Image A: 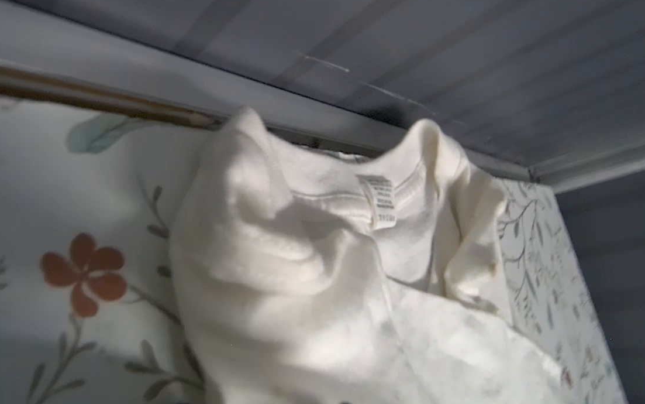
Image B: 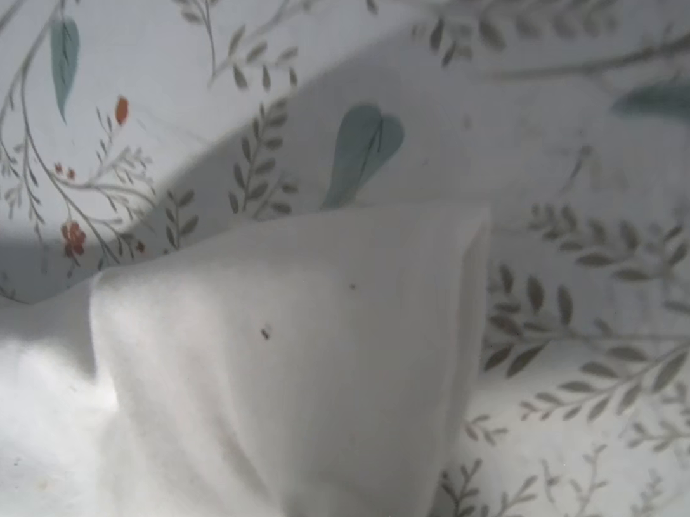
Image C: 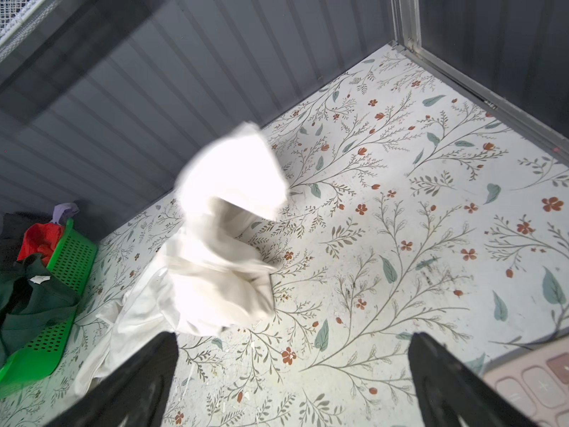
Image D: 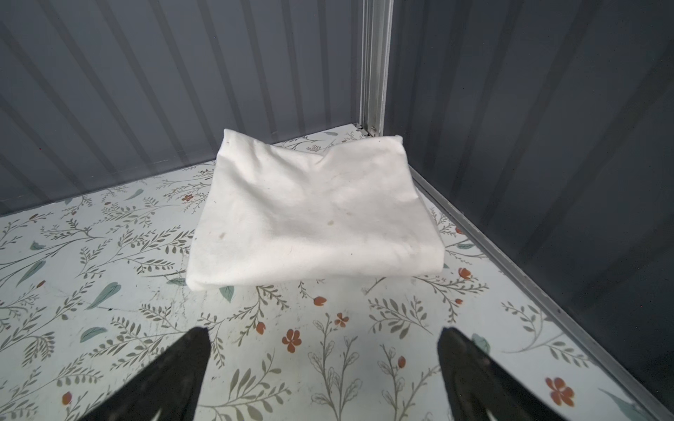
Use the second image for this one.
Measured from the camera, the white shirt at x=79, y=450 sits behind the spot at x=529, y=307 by 30 millimetres.
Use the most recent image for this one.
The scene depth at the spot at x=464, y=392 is 81 millimetres.
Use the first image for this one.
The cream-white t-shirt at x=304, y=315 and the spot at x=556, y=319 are 366 millimetres apart.
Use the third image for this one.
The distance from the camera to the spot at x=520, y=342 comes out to 206 millimetres.
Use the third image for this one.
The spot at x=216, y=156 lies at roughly 279 millimetres from the camera.
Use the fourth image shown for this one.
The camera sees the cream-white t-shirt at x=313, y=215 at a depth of 264 millimetres.
